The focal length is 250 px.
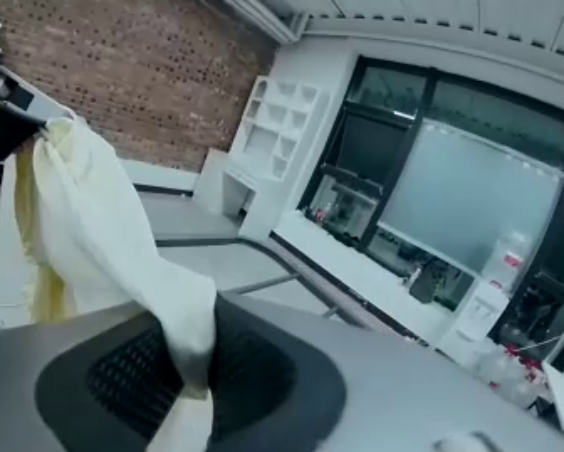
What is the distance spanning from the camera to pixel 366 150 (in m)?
3.043

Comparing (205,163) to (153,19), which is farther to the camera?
(205,163)

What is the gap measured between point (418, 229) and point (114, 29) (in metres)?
3.695

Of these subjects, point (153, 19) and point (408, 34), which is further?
point (408, 34)

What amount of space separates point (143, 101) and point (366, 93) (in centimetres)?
272.9

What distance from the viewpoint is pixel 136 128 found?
226.7cm

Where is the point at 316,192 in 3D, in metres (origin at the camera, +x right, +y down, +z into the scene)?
(0.466, -0.438, 3.473)

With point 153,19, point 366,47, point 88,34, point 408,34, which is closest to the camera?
point 88,34

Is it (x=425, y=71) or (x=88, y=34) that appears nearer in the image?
(x=88, y=34)

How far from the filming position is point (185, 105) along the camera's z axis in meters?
2.570

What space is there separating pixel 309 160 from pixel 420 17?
6.595ft

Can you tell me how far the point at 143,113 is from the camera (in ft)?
7.340

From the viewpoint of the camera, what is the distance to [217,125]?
10.123 feet

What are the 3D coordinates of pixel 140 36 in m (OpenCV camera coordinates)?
(-1.301, -1.838, 1.739)

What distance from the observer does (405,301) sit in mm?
2513

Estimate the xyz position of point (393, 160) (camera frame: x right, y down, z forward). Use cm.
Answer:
(129.5, -69.0, 287.1)

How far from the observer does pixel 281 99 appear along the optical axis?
293.2 centimetres

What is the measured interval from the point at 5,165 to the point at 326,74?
3291mm

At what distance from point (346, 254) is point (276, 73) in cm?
257.6

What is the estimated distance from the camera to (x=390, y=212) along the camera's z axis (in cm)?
292.1

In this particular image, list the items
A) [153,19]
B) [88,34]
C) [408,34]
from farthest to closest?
[408,34]
[153,19]
[88,34]

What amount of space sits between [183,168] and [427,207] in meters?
2.886

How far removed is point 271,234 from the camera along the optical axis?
3.345m
